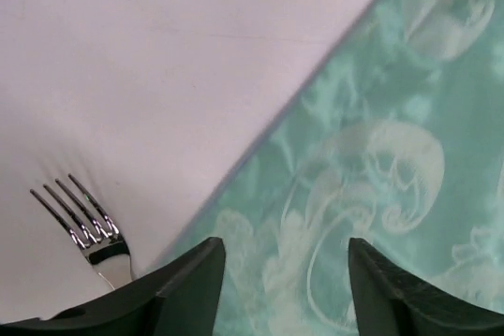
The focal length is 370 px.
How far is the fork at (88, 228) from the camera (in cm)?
20.2
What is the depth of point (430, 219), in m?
0.266
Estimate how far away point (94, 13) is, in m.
0.198
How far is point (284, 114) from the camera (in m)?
0.230
